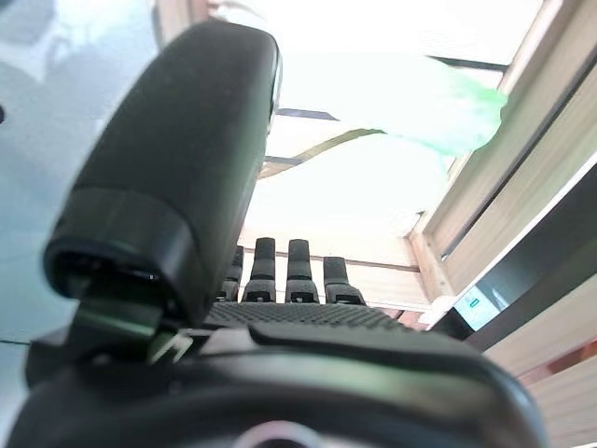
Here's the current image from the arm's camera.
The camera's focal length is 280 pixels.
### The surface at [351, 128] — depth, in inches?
It's about 12.0in away.

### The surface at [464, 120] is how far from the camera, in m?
The depth is 0.273m.

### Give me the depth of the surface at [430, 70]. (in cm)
Approximately 25.9cm.

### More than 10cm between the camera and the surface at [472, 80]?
yes

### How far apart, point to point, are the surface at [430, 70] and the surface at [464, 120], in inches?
That's roughly 2.4in.

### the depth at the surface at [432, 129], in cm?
That's 29.2cm.

